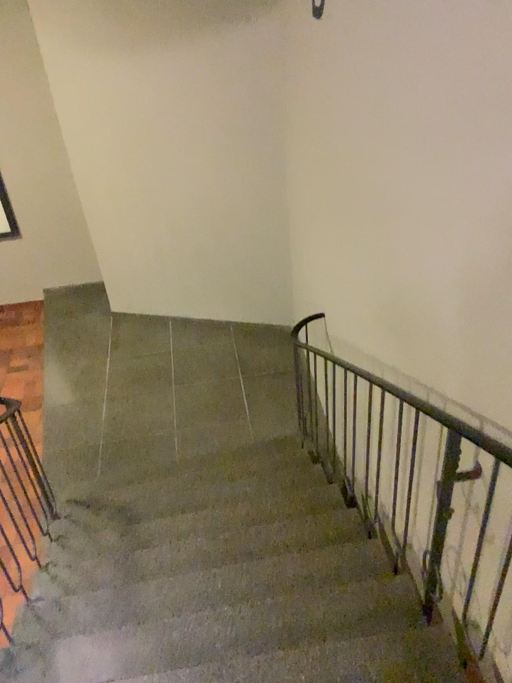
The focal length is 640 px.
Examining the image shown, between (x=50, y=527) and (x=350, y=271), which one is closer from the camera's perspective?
(x=350, y=271)

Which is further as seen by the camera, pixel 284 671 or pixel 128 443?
pixel 128 443

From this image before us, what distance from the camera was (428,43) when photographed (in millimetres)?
1863

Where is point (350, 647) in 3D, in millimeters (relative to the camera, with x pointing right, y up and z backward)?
(323, -1041, -2167)

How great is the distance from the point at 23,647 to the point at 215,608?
0.74 m

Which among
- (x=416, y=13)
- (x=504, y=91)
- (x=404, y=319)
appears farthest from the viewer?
(x=404, y=319)

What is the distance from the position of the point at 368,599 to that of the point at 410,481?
1.57 ft

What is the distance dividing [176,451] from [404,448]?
2.43m

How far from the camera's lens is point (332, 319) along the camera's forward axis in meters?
3.87

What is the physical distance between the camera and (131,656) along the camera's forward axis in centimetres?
224

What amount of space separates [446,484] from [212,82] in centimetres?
387

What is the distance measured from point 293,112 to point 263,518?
2547 millimetres

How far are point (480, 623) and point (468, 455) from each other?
0.57 m

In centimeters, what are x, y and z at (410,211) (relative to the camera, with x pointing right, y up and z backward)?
(54, 46, -225)

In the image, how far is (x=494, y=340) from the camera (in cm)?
173

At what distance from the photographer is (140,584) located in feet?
9.17

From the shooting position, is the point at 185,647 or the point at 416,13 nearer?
the point at 416,13

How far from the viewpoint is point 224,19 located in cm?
448

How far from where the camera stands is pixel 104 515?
371 cm

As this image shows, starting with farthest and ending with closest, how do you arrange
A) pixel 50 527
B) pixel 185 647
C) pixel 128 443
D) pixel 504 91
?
pixel 128 443 > pixel 50 527 > pixel 185 647 > pixel 504 91

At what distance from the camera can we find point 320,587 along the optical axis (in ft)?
8.49

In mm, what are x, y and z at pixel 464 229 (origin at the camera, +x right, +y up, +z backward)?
(587, 315, -1805)

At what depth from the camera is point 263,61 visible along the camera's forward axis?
457 cm
